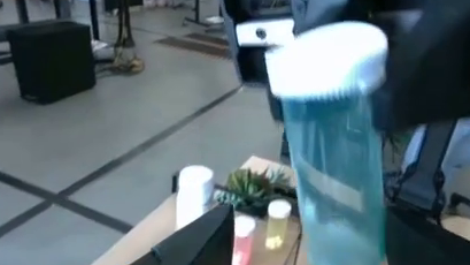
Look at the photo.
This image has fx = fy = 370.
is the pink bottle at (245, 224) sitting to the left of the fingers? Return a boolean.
true

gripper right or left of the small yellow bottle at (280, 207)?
right

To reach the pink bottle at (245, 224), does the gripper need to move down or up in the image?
down

